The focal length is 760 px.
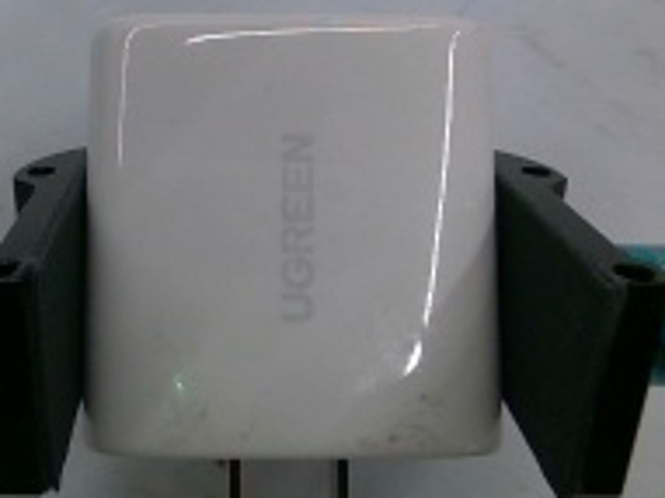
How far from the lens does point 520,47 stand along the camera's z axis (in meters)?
0.137

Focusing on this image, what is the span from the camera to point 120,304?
8.6 centimetres

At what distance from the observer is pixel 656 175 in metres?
0.138

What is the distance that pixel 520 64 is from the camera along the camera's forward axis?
137mm

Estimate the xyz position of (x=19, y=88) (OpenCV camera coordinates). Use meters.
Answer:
(-0.056, -0.028, 0.126)

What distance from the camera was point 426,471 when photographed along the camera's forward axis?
0.426 ft

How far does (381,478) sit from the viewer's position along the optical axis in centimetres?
12.9

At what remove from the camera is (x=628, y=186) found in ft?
0.451

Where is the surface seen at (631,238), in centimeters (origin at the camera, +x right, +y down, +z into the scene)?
(4.9, -0.2, 13.7)

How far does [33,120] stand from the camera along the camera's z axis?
126mm

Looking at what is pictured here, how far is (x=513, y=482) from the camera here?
13.1 centimetres

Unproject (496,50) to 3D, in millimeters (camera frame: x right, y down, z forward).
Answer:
(28, -35, 137)
